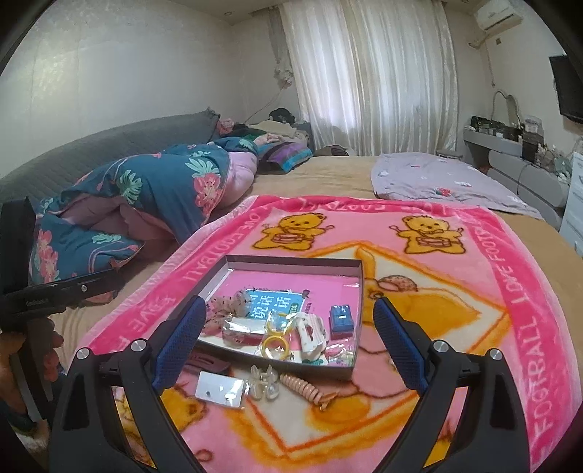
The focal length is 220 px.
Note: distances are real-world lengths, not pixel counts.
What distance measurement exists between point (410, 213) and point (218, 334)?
23.98 inches

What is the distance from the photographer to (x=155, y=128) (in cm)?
133.8

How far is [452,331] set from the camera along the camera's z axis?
25.3 cm

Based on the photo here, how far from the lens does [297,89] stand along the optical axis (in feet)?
7.58

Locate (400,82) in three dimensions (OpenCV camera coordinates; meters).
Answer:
(1.284, -1.804, 1.866)

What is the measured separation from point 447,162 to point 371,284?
53.81 inches

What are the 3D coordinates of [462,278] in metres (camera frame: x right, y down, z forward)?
(0.344, 0.078, 0.341)

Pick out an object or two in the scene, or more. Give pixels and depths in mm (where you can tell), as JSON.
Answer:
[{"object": "white earring card", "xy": [220, 389], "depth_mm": 228}, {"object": "peach coil tie", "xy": [304, 389]}, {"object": "lilac cloth", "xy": [437, 178], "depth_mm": 859}, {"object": "shallow box", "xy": [292, 260], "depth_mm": 452}]

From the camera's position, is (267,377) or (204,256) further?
(204,256)

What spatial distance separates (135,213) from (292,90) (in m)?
2.59

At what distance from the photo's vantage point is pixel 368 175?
106.1 cm

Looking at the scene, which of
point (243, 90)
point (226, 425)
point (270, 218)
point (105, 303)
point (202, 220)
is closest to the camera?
point (226, 425)

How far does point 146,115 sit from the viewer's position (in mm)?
1374

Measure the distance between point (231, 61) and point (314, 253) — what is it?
3046mm

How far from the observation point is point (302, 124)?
2428mm

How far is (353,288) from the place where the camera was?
0.39 meters

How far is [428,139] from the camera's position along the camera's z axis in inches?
83.55

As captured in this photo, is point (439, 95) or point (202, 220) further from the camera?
point (439, 95)
